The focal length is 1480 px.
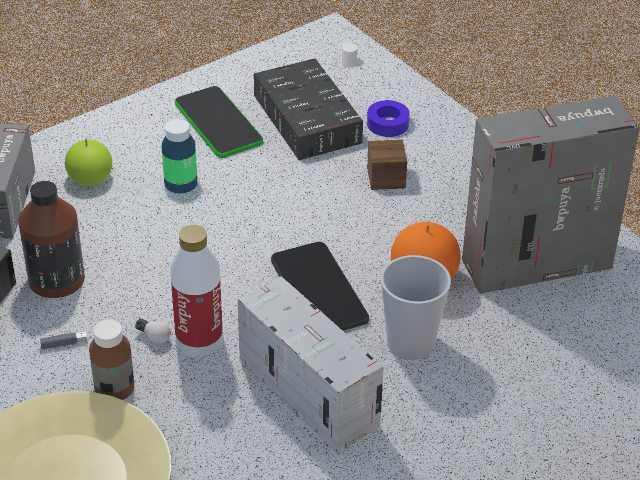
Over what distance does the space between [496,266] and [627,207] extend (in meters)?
1.23

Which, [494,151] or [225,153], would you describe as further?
[225,153]

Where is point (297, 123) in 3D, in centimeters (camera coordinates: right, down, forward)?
(-3.0, -15.3, 194.1)

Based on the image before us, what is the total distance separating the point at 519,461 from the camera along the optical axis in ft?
5.15

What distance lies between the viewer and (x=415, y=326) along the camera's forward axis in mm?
1632

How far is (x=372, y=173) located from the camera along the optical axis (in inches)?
74.16

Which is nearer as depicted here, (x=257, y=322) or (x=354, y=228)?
(x=257, y=322)

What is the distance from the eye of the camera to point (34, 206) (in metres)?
1.68

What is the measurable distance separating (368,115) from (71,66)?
1.40 meters

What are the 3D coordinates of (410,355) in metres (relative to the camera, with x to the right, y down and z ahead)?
(0.102, 0.131, 1.672)

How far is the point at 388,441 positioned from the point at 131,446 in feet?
0.90

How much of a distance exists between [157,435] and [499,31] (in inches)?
78.56

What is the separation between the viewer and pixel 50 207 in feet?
5.52

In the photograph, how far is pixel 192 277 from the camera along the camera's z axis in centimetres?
160.1

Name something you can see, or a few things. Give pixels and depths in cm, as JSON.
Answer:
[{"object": "bulb", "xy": [154, 330], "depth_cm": 167.7}]

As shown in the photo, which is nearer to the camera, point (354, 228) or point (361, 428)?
point (361, 428)

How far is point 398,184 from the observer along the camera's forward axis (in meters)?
1.90

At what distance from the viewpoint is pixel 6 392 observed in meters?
1.64
